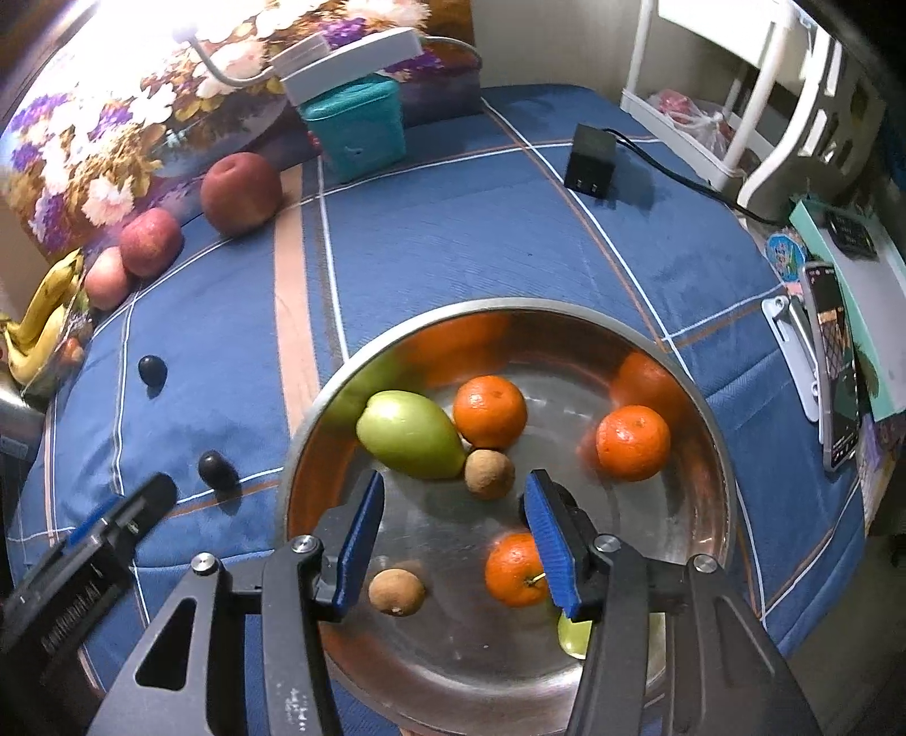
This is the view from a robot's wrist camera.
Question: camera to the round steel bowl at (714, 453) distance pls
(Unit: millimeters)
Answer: That's 140 millimeters.

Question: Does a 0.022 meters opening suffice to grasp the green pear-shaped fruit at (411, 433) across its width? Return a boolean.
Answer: False

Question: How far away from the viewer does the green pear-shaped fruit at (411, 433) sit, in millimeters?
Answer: 152 millimeters.

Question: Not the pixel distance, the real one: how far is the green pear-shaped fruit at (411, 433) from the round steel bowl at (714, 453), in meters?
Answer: I get 0.155 meters.

